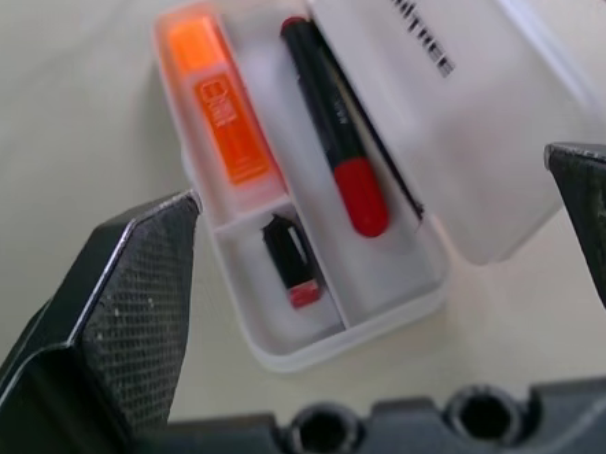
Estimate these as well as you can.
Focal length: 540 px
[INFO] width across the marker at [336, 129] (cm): 1.7
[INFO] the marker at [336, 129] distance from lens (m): 0.244
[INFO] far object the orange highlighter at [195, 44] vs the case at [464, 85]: orange highlighter
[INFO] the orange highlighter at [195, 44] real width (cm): 2.1
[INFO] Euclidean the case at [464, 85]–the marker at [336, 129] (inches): 2.7
